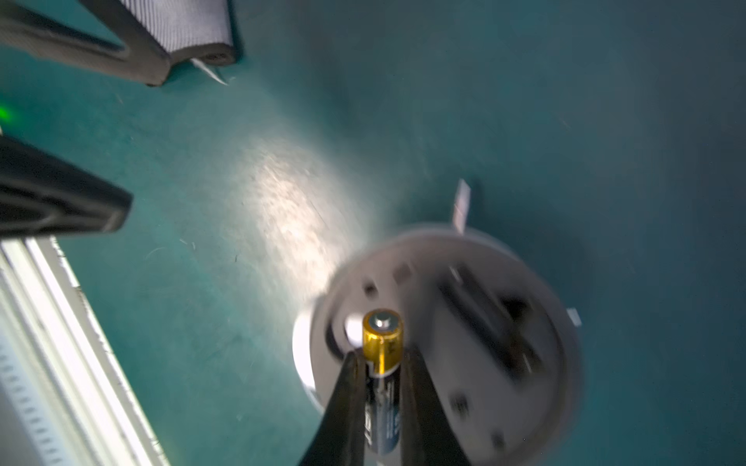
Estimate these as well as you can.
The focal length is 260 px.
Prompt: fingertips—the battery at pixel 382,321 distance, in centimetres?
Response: 2.7 centimetres

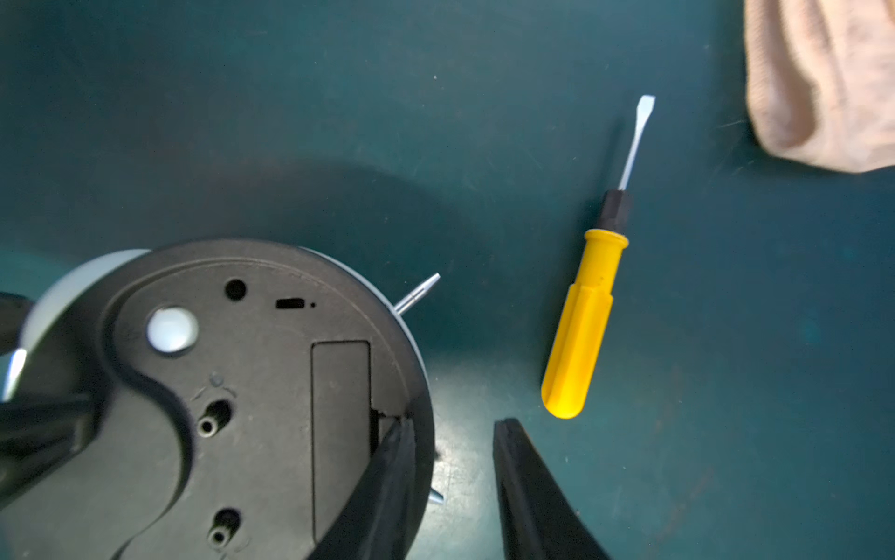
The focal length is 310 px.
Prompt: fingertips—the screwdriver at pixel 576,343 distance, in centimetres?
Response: 7.4 centimetres

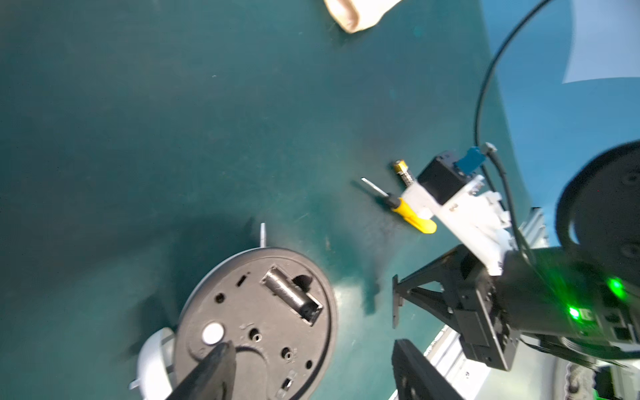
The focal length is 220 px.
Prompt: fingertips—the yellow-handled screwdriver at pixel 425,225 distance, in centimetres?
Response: 25.5 centimetres

